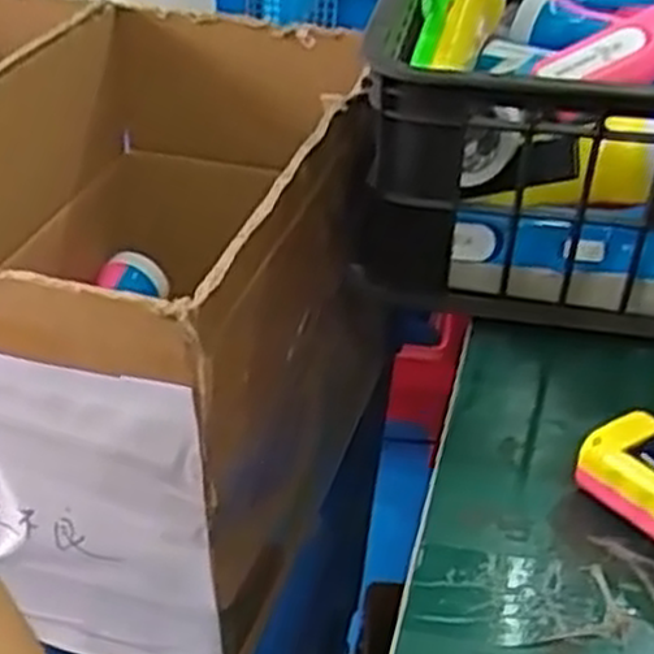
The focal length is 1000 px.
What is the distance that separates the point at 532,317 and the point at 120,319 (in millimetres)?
243

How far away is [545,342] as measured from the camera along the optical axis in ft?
1.785

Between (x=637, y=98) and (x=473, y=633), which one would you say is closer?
(x=473, y=633)

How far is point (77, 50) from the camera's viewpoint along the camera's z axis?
2.394 ft

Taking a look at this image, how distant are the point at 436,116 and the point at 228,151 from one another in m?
0.295

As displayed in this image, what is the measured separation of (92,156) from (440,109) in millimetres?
388

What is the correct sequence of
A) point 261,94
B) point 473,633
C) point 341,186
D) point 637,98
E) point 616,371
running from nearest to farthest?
point 473,633
point 637,98
point 616,371
point 341,186
point 261,94

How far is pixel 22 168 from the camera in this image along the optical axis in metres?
0.821

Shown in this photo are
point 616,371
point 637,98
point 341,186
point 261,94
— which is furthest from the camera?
point 261,94

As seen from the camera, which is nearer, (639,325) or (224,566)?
(224,566)

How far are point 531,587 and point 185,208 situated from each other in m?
0.492

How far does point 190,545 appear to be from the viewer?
483 millimetres

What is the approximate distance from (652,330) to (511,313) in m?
0.074

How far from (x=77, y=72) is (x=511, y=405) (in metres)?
0.422

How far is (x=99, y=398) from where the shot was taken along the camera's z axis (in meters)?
0.451

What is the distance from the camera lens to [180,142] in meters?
0.774

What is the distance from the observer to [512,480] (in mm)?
471

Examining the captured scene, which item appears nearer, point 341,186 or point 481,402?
point 481,402

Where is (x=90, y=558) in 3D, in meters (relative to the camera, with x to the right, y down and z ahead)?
(-0.124, 0.121, 0.508)

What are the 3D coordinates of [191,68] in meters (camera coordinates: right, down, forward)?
(-0.096, -0.179, 0.731)

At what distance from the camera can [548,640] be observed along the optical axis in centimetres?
38.4

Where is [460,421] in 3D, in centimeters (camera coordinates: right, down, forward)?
(6.6, 4.7, 49.4)

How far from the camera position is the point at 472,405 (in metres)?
0.509
